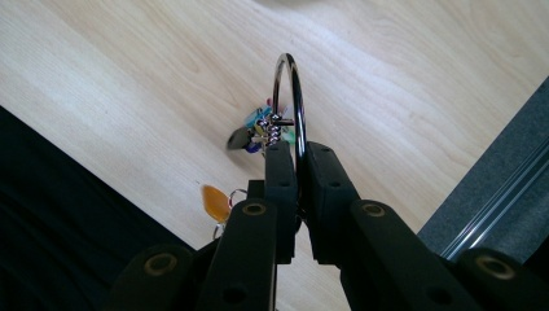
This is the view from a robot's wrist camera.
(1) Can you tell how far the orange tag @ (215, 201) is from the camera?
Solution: 27 cm
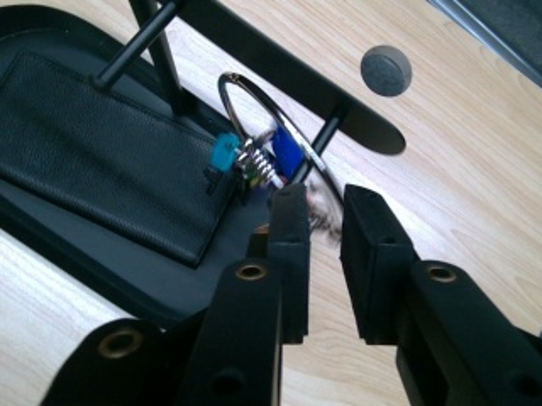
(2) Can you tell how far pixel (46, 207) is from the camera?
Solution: 29 cm
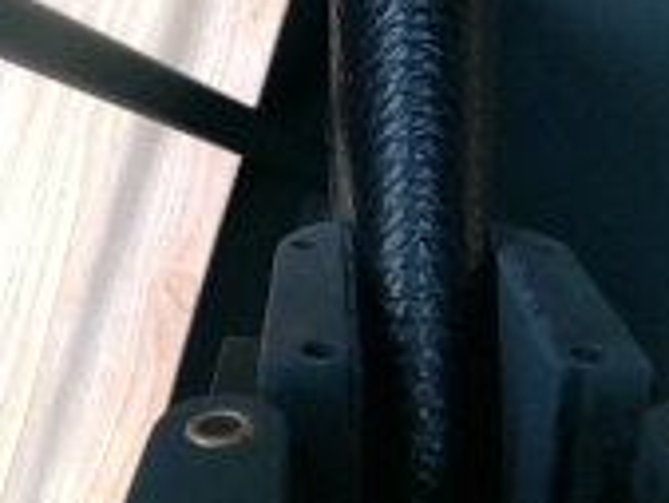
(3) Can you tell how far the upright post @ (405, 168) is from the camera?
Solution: 10 cm
